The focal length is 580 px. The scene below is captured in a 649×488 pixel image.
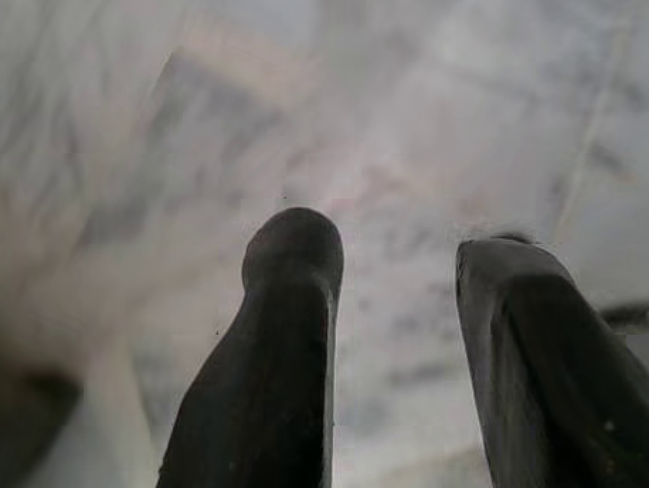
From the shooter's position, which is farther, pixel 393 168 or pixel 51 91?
pixel 51 91

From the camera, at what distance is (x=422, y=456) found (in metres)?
0.642

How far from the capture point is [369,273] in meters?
0.641

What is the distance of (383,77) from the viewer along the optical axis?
623 mm

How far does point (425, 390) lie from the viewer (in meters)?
0.635

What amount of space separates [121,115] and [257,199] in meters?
0.201

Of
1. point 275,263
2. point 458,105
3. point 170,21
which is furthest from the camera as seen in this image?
point 170,21

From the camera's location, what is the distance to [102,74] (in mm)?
707

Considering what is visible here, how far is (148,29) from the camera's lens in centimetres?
68.9

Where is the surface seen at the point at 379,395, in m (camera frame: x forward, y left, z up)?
(0.648, -0.061, -0.168)

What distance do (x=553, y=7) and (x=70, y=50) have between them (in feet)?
1.872

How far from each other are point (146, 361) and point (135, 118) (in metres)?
0.294

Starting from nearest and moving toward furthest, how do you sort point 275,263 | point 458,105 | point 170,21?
point 275,263, point 458,105, point 170,21

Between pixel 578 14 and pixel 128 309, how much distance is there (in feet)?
2.013

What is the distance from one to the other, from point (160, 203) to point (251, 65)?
0.637ft

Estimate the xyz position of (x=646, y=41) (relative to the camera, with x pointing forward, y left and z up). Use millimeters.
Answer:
(560, -330, 206)

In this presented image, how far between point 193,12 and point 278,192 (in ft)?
0.776

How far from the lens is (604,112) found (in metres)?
0.573

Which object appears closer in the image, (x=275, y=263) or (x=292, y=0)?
(x=275, y=263)

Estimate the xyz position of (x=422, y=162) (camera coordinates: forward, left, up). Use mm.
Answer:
(619, -107, 89)

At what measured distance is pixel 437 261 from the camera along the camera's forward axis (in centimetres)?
62.2

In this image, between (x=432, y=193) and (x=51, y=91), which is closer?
(x=432, y=193)

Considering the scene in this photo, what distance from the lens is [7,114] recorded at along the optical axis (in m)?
0.750
